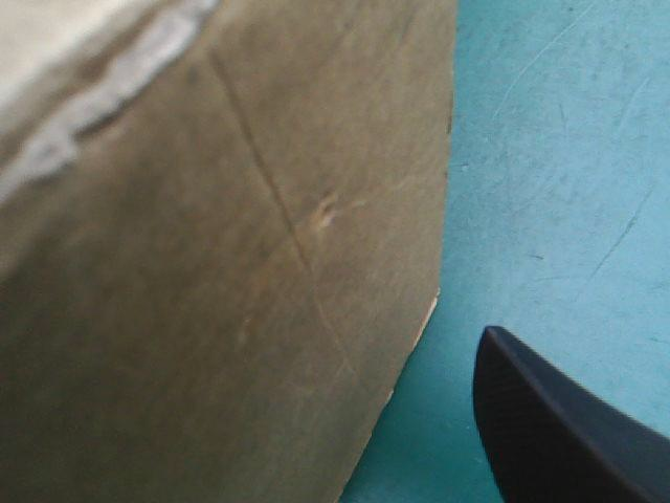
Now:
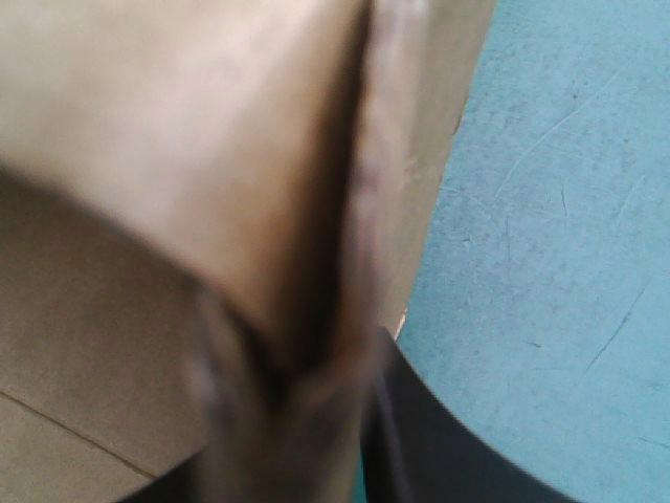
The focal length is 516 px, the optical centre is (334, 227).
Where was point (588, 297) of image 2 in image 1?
[591, 205]
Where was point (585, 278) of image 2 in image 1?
[587, 187]
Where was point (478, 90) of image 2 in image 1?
[471, 17]
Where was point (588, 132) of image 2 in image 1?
[587, 43]
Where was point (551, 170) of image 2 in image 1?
[548, 86]
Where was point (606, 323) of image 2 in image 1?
[611, 229]
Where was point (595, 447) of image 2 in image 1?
[602, 350]
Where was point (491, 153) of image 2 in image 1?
[486, 77]
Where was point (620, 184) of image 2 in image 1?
[622, 91]
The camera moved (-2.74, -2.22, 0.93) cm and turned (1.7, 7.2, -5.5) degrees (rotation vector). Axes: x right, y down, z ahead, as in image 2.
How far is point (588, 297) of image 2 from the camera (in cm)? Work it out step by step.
In image 1: (591, 205)
Lens distortion: small
Corrected for the turn = (591, 205) rotated by (-1.7, -7.2, 5.5) degrees = (515, 241)
Shift in x = 515 - 588 = -73 px
Pixels from centre = 515 - 334 = 181 px
Depth = (focal length * move right - pixels from centre * move ahead) / shift = (516 * (-2.74) - 181 * 0.93) / (-73) = (-1413.84 - 168.33) / (-73) = -1582.17 / (-73) = 21.7 cm
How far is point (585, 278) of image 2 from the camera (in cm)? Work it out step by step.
In image 1: (587, 187)
Lens distortion: small
Corrected for the turn = (587, 187) rotated by (-1.7, -7.2, 5.5) degrees = (512, 224)
Shift in x = 512 - 585 = -73 px
Pixels from centre = 512 - 334 = 178 px
Depth = (focal length * move right - pixels from centre * move ahead) / shift = (516 * (-2.74) - 178 * 0.93) / (-73) = (-1413.84 - 165.54) / (-73) = -1579.38 / (-73) = 21.6 cm
